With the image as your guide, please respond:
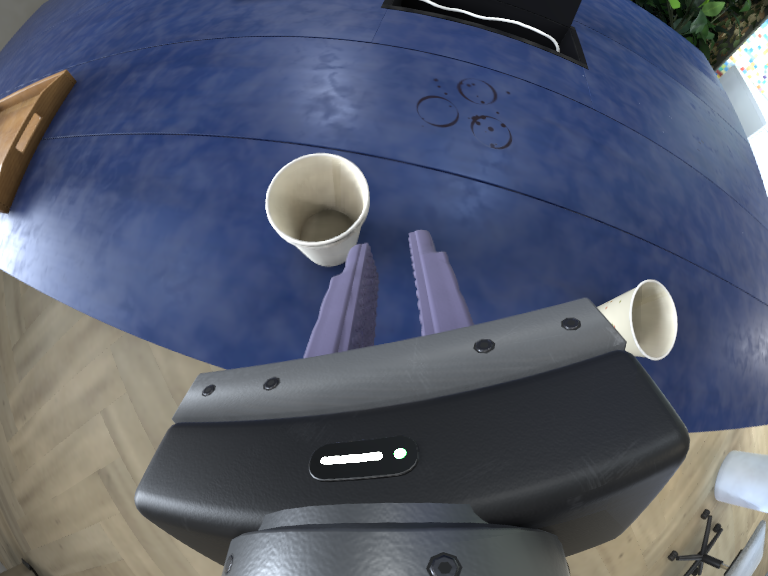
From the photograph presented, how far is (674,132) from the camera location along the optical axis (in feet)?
1.348

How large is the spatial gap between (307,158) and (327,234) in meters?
0.085

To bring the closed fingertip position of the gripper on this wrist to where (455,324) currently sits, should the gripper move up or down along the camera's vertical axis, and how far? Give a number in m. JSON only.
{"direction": "down", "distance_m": 0.028}

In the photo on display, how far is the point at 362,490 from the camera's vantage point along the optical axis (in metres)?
0.044

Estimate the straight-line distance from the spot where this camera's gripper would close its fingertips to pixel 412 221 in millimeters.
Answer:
154

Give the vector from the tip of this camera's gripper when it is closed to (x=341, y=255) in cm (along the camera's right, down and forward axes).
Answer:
(-4.2, -1.0, 9.5)

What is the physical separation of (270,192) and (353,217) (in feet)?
0.297

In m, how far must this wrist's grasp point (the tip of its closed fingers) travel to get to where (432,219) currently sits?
0.161

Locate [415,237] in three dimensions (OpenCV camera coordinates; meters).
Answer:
(0.016, -0.026, 0.168)

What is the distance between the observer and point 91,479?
83.1cm

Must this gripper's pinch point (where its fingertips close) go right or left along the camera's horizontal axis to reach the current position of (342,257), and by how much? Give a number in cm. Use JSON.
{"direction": "left", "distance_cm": 4.2}

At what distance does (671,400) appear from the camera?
0.990ft

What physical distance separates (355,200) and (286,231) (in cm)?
6.3

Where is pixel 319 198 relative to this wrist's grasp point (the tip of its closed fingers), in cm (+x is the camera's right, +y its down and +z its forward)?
(-6.4, -6.4, 10.4)

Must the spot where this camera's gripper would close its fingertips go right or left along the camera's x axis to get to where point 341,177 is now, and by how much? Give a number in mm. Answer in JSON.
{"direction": "left", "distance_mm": 40}

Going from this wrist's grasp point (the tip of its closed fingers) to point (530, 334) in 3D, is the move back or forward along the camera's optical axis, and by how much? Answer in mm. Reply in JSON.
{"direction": "back", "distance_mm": 119}

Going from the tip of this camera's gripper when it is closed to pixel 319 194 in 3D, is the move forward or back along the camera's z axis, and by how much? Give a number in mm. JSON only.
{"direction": "forward", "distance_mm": 98}

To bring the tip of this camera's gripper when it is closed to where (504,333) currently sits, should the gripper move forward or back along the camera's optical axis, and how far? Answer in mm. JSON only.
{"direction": "back", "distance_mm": 116}

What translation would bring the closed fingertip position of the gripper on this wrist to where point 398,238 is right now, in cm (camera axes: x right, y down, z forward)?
(0.9, -3.2, 13.9)

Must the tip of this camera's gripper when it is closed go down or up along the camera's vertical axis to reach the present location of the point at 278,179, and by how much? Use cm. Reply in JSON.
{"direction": "up", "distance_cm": 6.5}
